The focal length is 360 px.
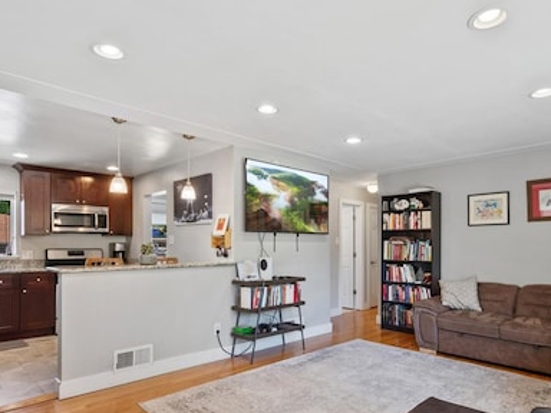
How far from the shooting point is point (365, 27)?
2007mm

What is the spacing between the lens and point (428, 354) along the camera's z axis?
395 centimetres

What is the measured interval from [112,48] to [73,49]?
0.23 m

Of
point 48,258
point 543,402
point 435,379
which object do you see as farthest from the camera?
point 48,258

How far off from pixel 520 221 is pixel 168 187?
15.6 feet

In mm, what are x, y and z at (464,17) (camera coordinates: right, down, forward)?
(958, -936, 1868)

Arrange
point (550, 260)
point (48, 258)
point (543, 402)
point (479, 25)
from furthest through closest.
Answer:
point (48, 258)
point (550, 260)
point (543, 402)
point (479, 25)

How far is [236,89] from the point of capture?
2.85m

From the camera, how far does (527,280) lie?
4.11 meters

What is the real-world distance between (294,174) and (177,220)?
5.84 feet

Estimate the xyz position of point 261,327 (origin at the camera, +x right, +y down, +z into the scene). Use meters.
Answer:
(-0.15, 1.46, 4.22)

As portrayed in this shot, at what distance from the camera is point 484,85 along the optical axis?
2611mm

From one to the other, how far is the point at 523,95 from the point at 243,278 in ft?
10.5

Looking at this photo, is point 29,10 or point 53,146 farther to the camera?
point 53,146

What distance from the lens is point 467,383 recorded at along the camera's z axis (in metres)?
3.05

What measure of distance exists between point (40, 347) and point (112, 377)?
1.88 meters

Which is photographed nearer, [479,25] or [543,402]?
[479,25]

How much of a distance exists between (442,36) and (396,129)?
66.2 inches

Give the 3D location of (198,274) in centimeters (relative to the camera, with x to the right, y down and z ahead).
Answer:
(-83, 77, 403)

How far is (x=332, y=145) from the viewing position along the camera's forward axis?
431 centimetres

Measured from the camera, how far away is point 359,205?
710cm

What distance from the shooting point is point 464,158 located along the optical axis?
4729 mm

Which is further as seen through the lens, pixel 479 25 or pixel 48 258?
pixel 48 258
